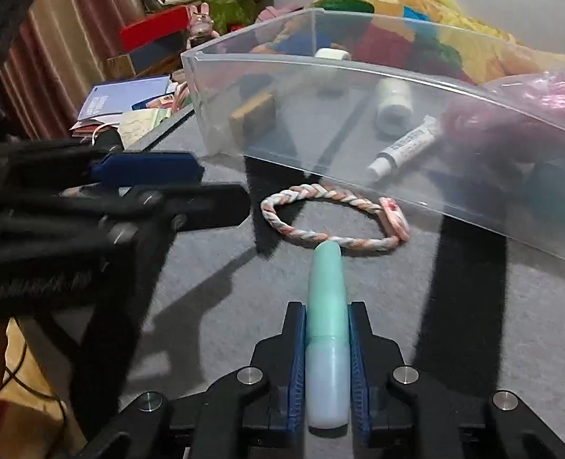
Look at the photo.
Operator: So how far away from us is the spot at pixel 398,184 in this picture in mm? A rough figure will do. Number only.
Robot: 160
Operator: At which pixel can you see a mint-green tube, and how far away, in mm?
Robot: 326,306, 107 millimetres
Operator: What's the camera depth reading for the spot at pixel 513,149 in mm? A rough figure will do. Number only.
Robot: 108
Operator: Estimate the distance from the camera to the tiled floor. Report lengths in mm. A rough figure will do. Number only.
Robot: No tiled floor visible
